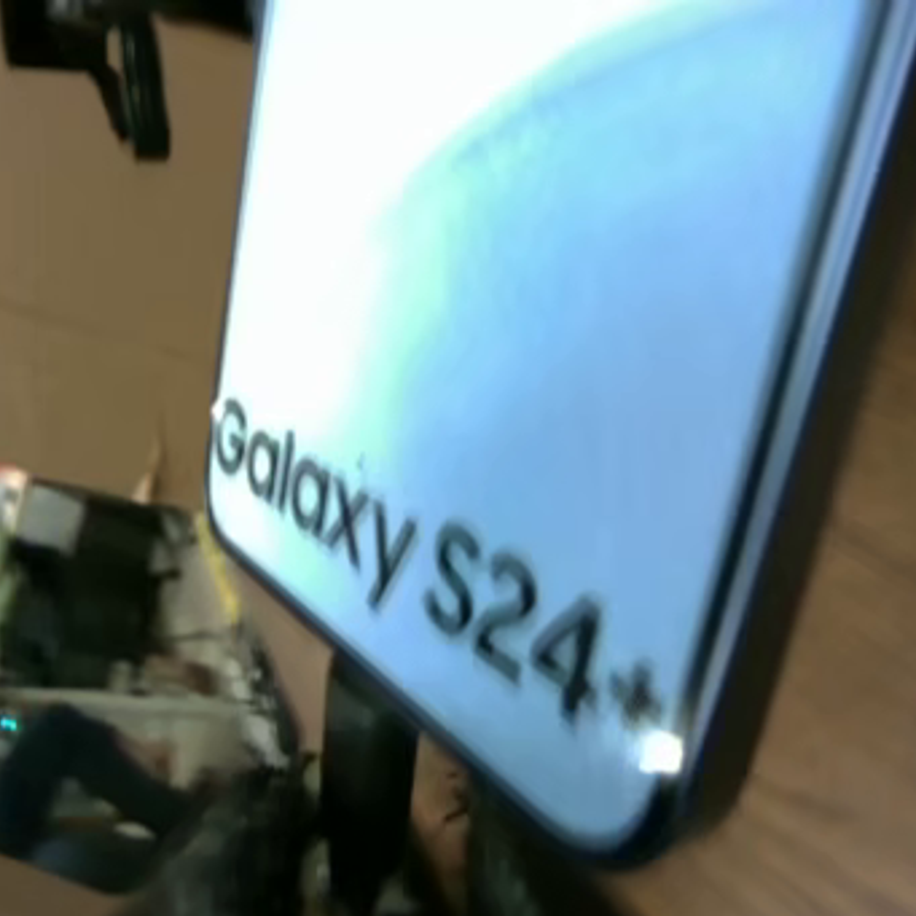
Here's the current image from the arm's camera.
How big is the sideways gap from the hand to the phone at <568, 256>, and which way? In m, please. Right by 0.012 metres
